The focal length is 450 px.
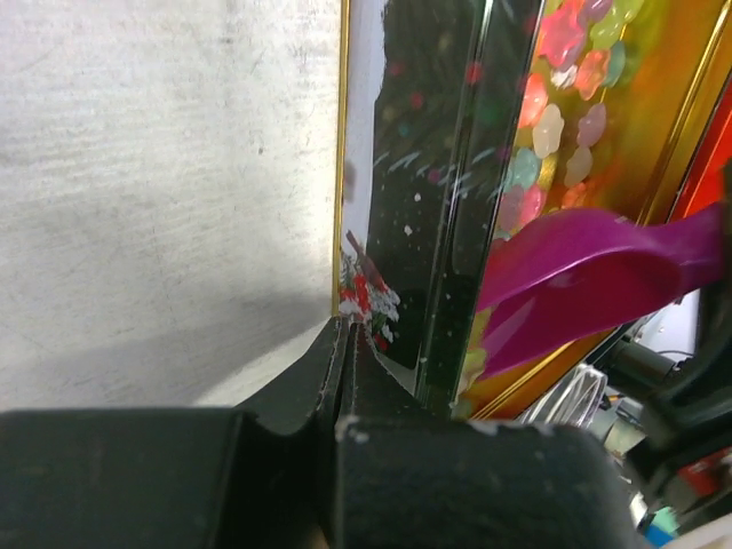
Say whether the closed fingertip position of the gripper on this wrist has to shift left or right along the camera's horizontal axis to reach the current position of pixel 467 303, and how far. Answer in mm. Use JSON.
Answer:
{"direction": "right", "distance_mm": 31}

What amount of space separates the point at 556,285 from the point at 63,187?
0.549 ft

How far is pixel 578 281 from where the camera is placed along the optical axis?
0.18 metres

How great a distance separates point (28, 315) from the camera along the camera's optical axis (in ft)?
0.31

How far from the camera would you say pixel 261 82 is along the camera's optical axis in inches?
4.28

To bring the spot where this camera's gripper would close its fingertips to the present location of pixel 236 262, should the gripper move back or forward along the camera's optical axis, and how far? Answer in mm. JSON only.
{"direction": "back", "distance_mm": 23}

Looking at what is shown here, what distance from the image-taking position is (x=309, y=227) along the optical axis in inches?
5.46

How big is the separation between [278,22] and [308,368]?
8.1 cm

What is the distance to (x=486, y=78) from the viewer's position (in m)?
0.09

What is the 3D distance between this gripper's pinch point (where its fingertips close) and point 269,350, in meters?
0.03

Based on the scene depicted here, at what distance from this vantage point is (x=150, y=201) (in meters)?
0.10

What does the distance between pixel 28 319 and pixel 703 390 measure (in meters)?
0.17

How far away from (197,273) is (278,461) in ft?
0.28

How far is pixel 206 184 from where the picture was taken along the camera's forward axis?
4.34 inches

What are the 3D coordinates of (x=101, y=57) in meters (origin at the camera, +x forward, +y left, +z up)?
(0.085, 0.050, 0.042)

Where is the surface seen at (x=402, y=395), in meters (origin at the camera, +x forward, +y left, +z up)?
(0.086, -0.007, -0.022)

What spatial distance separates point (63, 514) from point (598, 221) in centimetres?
17.1

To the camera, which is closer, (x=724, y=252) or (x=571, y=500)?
(x=571, y=500)

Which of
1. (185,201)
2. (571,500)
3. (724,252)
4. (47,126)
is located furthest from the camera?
(724,252)

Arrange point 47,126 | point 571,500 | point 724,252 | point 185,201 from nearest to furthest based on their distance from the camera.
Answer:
point 571,500 < point 47,126 < point 185,201 < point 724,252

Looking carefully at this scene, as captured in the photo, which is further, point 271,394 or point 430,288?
point 430,288

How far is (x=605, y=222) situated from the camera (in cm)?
16.0

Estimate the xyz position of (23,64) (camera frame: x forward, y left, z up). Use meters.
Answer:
(0.078, 0.060, 0.038)

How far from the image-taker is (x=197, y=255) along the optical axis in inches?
4.59

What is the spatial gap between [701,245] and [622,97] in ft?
0.33

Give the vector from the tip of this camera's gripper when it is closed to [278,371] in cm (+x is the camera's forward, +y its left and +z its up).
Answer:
(0.8, 2.5, -1.5)

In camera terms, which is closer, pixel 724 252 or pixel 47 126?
pixel 47 126
